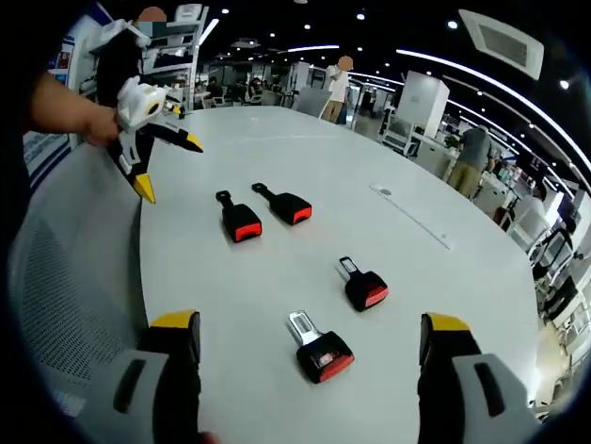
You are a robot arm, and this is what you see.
The camera depth at the point at x=403, y=101 is 360.9 cm.
In terms of distance to the camera, between the point at x=407, y=240 and the point at x=423, y=283 the larger belongs to the point at x=407, y=240.
Of the point at x=315, y=139 and the point at x=423, y=96, the lower depth value goes to the point at x=315, y=139.
The direct distance between the point at x=241, y=135 and the point at x=407, y=240 works out to 71.3 cm.
The distance from the camera to the point at x=263, y=300 comes out to 23.5 cm.
From where the picture was taken, the point at x=241, y=135 is about 74.6 cm away.
The vector from the point at x=403, y=101 to the point at x=423, y=96 has a length of 58.9 cm.
